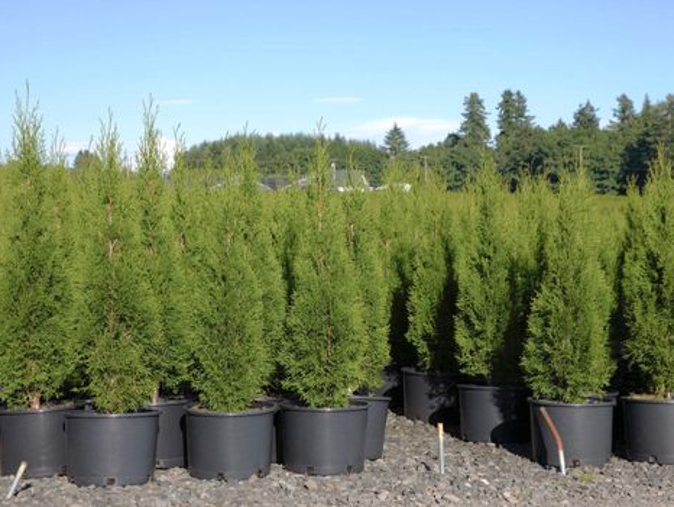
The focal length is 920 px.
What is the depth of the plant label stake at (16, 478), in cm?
663.3
